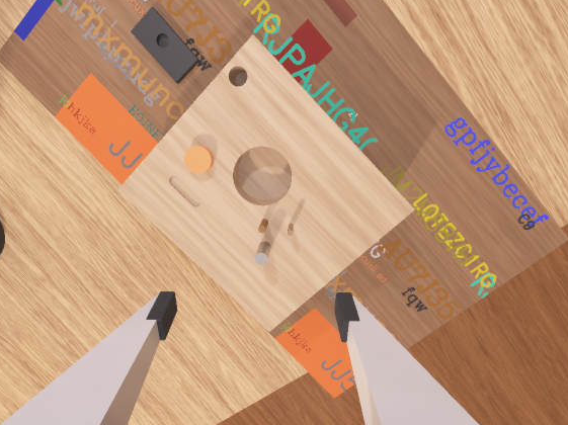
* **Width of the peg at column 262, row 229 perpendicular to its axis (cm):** 0.7 cm
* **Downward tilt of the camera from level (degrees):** 77 degrees
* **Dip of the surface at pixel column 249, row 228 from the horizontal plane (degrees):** 0 degrees
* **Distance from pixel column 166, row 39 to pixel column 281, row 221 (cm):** 22.6 cm
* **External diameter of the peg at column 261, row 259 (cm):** 1.2 cm
